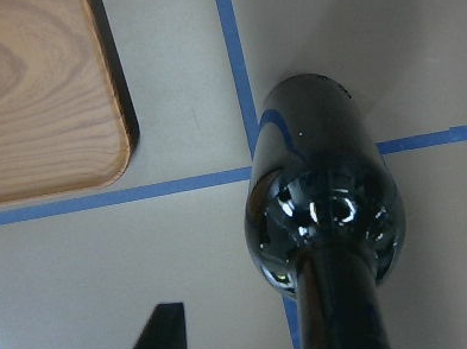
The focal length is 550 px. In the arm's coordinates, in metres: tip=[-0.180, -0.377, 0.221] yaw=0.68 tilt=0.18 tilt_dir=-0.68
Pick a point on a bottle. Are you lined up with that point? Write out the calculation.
Bottle: at (324, 219)
Going straight down, the gripper lands at: (330, 242)
Error right in the picture ≈ -0.001 m
Error up in the picture ≈ 0.002 m
Picture right, in the arm's axes = (cos(yaw), sin(yaw)) = (cos(0.68), sin(0.68)) = (0.778, 0.629)
Picture up, in the arm's axes = (-sin(yaw), cos(yaw)) = (-0.629, 0.778)
Move = error right × picture right + error up × picture up = -0.001 × (0.778, 0.629) + 0.002 × (-0.629, 0.778) = (-0.002, 0.001) m
Target = tip + move = (-0.180, -0.377) + (-0.002, 0.001) = (-0.182, -0.376) m
Distance to move = √((-0.002)² + 0.001²) = 0.002 m
Lined up (within 0.02 m)? 0.002 < 0.02, so yes
